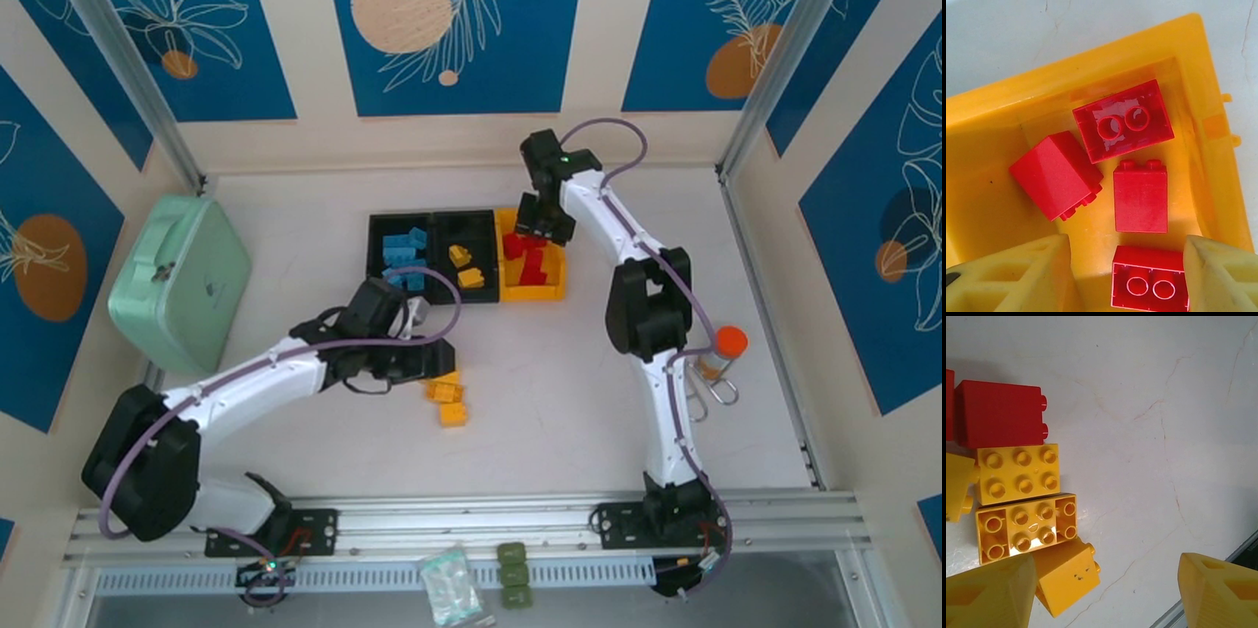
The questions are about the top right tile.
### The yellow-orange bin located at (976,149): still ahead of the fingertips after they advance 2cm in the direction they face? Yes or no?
Yes.

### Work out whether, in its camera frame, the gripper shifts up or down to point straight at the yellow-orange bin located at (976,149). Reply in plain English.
Looks like up.

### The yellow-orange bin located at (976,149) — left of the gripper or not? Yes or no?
Yes.

